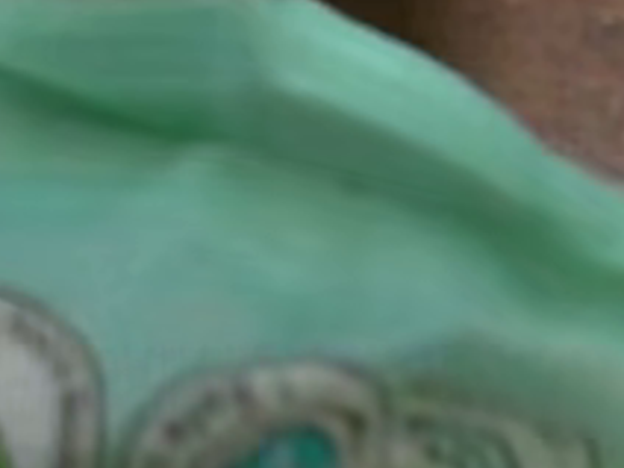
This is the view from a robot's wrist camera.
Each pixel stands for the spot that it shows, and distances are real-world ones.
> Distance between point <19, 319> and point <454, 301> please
0.038 m.
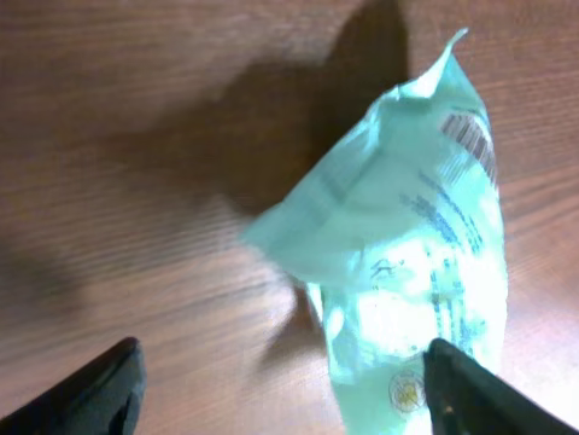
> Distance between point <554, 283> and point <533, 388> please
0.086 m.
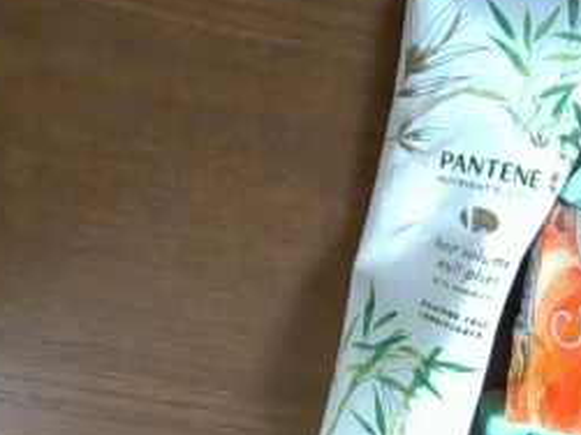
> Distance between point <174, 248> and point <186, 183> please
0.026 m.
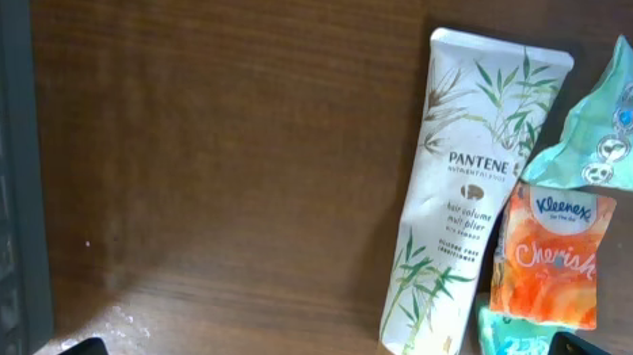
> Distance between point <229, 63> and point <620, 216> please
0.255 m.
